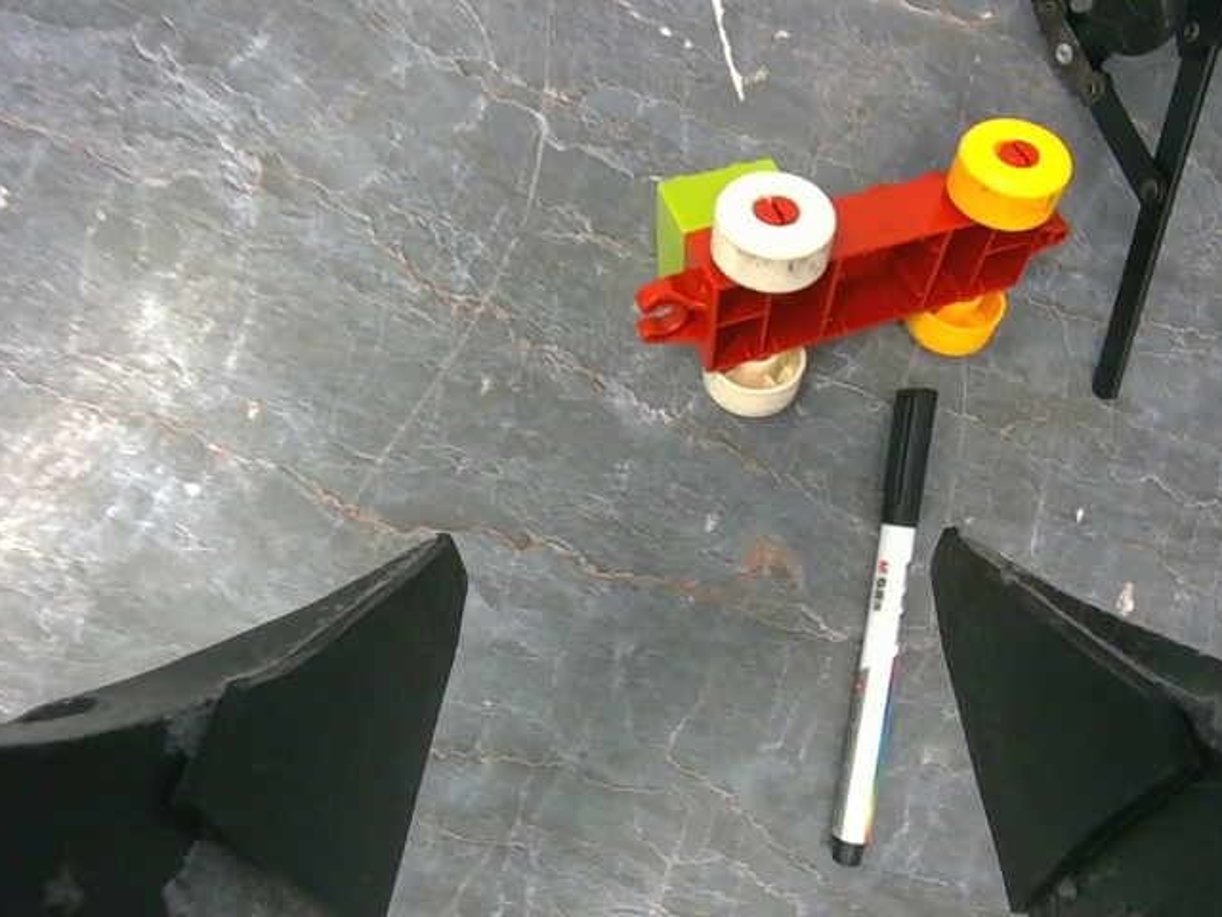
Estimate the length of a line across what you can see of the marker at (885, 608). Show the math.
Real size ≈ 14.0 cm
Edge pixels: (848, 866), (917, 389)
Apparent size = √((917 - 848)² + (866 - 389)²) = 482 px
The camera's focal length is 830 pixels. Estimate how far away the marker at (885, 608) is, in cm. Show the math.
Depth = focal length × real size / apparent size = 830 × 14.0 / 482 = 24.1 cm
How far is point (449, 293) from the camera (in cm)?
21.8
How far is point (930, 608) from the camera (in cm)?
25.4
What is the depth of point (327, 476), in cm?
21.1
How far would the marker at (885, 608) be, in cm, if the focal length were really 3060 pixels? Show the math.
Depth = focal length × real size / apparent size = 3060 × 14.0 / 482 = 88.9 cm
